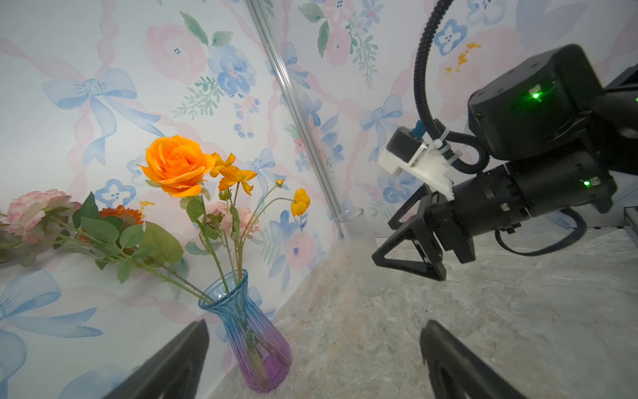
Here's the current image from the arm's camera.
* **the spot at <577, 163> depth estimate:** 18.4 centimeters
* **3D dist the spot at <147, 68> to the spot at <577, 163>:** 74.8 centimeters
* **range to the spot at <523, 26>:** 44.0 centimeters
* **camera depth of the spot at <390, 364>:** 40.2 centimeters
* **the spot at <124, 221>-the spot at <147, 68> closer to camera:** The spot at <124, 221>
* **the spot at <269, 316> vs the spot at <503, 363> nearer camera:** The spot at <503, 363>
